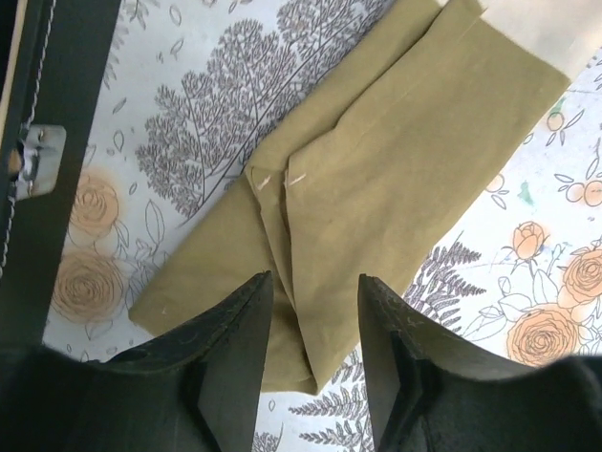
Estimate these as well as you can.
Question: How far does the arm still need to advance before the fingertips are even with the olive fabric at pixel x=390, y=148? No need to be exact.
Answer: around 7 cm

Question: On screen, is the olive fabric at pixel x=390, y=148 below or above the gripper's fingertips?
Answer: above

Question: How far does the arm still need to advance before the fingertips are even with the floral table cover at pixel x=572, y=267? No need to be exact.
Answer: around 4 cm

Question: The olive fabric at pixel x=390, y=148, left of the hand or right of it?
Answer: right

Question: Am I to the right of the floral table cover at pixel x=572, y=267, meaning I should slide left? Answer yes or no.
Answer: no

